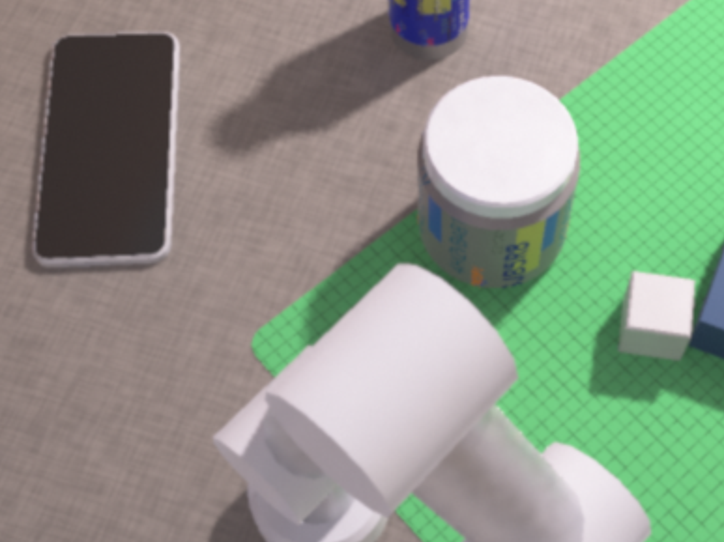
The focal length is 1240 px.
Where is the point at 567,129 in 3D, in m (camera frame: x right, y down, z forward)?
(0.109, -0.075, 0.650)

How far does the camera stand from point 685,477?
661 millimetres

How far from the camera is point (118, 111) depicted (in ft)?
2.544

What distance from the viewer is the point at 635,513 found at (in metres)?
0.475

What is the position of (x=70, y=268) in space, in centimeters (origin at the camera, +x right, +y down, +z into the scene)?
(-16.6, -0.1, 73.9)

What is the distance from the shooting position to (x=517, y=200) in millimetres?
632

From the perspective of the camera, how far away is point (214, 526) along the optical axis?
66.7 centimetres

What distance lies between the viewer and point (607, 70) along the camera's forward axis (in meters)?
0.782

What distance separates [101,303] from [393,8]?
0.248 metres

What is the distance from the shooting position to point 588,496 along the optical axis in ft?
1.547

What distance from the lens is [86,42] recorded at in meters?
0.799

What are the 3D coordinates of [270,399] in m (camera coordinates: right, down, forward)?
(-0.028, 0.040, 0.388)

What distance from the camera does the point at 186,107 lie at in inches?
30.87
